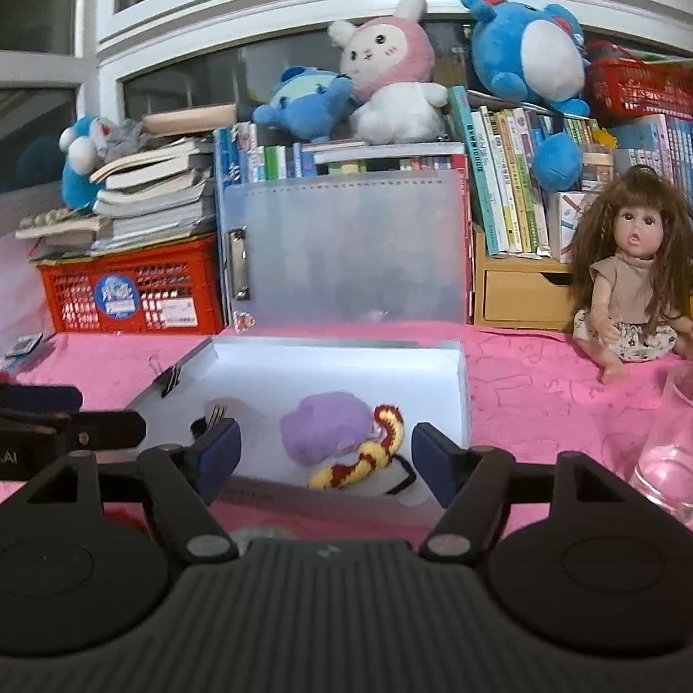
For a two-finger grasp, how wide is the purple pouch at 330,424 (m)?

About 0.075 metres.

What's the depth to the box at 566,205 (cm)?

About 46.5 centimetres.

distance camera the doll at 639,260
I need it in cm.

About 38.1 centimetres.

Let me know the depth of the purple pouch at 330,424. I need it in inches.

About 12.3 inches.

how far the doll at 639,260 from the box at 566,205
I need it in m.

About 0.129 metres.

